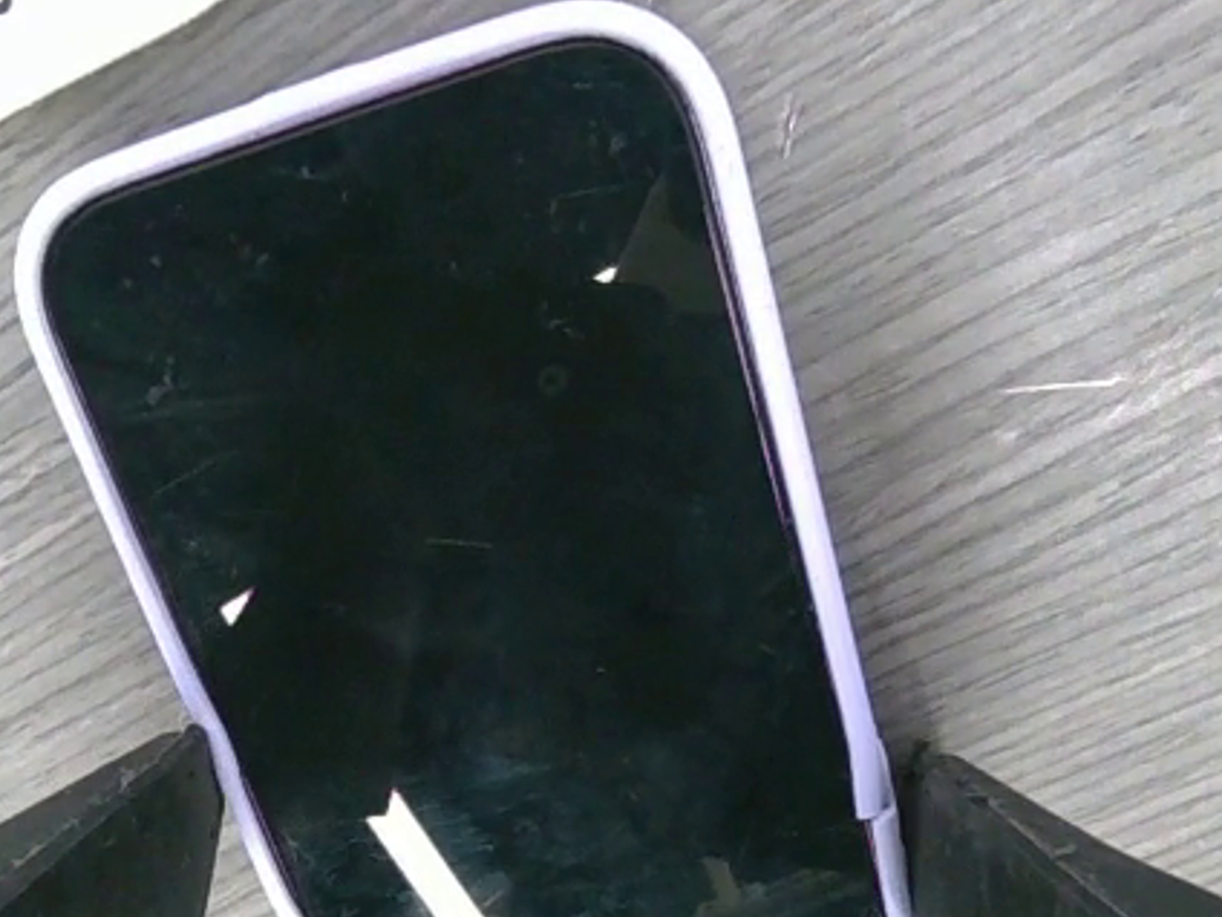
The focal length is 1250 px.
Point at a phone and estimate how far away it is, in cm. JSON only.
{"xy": [399, 298], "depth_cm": 12.6}
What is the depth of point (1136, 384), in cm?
13.1
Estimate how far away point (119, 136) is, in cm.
13.3
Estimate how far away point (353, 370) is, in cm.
13.0
